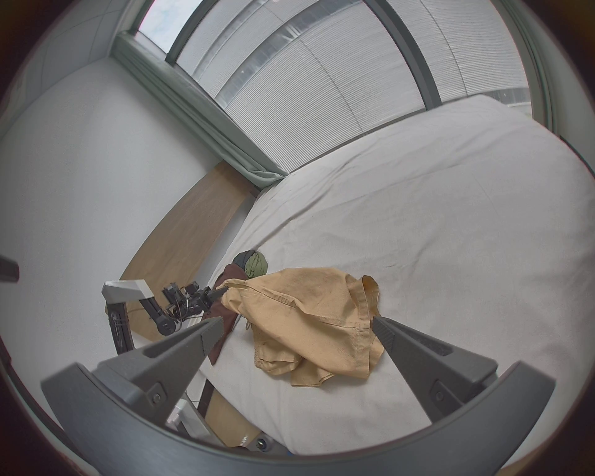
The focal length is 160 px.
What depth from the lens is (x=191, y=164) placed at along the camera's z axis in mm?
1129

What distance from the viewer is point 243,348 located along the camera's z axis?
44.8 cm

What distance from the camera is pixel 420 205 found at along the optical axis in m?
0.368

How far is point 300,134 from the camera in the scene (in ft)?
3.720

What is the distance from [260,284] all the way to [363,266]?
0.285 m

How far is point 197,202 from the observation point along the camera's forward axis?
3.505ft

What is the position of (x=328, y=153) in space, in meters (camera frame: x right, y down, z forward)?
(0.246, -0.682, 1.189)

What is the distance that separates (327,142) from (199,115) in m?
1.067

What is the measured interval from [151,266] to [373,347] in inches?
44.79

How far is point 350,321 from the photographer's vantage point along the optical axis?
0.269 m

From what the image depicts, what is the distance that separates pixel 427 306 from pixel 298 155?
4.405 ft

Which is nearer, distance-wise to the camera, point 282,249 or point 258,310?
point 258,310

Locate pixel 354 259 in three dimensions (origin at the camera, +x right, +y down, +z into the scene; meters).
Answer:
(0.151, 0.058, 0.411)

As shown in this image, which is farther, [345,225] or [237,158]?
[237,158]

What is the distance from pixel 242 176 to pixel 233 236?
1.965ft

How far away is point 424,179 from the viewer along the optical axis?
0.404 metres

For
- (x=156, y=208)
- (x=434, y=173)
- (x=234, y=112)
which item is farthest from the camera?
(x=234, y=112)

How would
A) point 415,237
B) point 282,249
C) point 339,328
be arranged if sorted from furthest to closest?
point 282,249
point 415,237
point 339,328

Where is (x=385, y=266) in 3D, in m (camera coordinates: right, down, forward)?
(0.203, 0.067, 0.342)

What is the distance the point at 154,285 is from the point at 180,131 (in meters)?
1.299

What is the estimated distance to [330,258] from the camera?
469 mm

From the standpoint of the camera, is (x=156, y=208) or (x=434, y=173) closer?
(x=434, y=173)

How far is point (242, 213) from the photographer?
4.676 ft
